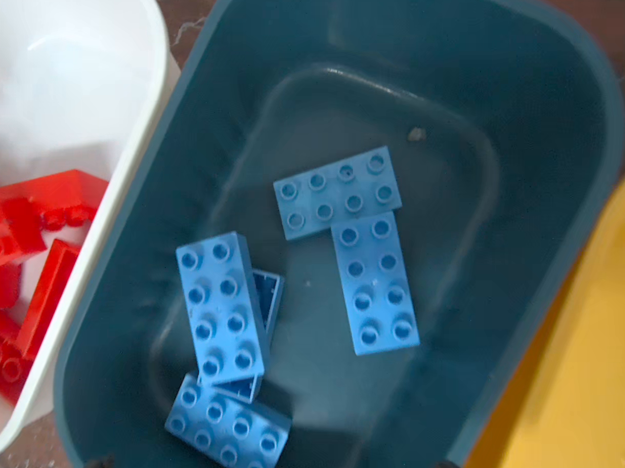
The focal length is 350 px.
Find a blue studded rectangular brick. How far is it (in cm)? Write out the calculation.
Position in the image: (348, 190)
Edges: (279, 211), (394, 176)
Size in pixels = sqrt((394 - 279)^2 + (211 - 176)^2) = 120 px
Real size ≈ 6.4 cm
Distance = focal length * real size / size in pixels = 350 * 6.4 / 120 = 18.7 cm
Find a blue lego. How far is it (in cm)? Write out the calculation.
Position in the image: (239, 432)
Edges: (173, 403), (279, 455)
Size in pixels = sqrt((279 - 173)^2 + (455 - 403)^2) = 118 px
Real size ≈ 6.3 cm
Distance = focal length * real size / size in pixels = 350 * 6.3 / 118 = 18.7 cm
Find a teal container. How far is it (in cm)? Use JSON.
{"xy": [338, 62], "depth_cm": 18.9}
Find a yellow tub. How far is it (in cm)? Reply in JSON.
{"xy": [622, 453], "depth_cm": 16.9}
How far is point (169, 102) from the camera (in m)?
0.148
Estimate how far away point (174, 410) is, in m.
0.192
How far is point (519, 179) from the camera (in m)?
0.163
